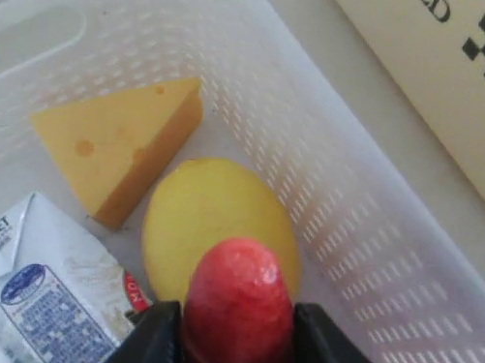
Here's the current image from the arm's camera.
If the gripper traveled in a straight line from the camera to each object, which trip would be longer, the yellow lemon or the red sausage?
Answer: The yellow lemon
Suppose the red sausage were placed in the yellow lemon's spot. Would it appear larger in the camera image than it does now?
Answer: No
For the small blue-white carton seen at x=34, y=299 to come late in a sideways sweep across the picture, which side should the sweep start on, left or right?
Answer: Right
